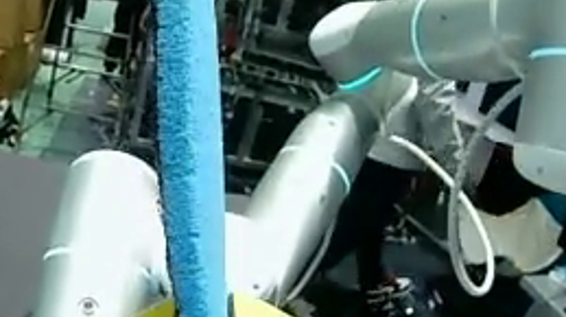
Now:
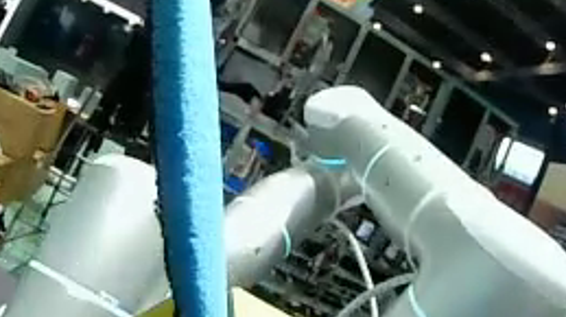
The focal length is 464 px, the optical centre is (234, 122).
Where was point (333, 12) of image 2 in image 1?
out of view
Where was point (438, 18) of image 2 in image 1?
out of view
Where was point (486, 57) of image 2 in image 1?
out of view
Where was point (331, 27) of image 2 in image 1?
out of view
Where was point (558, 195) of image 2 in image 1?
out of view
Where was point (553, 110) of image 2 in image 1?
out of view
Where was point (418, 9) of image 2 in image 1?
out of view
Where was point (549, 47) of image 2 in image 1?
out of view
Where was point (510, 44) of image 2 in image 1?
out of view
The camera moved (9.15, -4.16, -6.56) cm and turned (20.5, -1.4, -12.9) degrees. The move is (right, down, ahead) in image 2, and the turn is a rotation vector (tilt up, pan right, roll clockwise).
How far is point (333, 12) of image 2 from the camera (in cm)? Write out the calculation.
Match in image 1: out of view, so can't triangulate
Depth by eye ≈ 232.5 cm
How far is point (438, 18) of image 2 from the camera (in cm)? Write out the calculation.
Match in image 1: out of view, so can't triangulate
Depth by eye ≈ 675.2 cm
